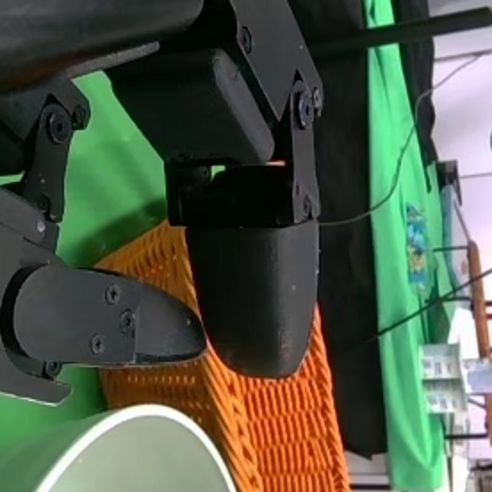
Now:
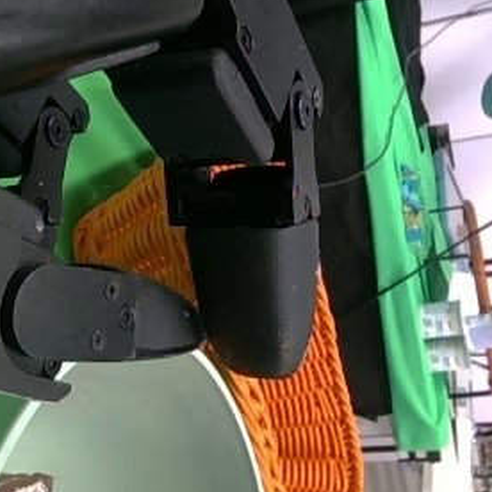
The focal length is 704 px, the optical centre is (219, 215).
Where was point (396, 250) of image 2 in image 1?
[398, 291]
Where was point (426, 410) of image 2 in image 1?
[421, 451]
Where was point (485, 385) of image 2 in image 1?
[482, 428]
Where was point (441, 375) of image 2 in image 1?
[438, 416]
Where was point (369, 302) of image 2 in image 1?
[369, 341]
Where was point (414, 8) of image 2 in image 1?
[427, 49]
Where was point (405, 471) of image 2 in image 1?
out of view
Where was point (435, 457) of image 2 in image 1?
out of view
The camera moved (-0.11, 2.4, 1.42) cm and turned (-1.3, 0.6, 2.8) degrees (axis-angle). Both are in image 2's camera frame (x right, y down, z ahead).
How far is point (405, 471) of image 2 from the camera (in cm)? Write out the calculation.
Match in image 1: out of view, so can't triangulate
Depth by eye ≈ 111.0 cm
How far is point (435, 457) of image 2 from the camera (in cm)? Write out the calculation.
Match in image 1: out of view, so can't triangulate
Depth by eye ≈ 103.2 cm
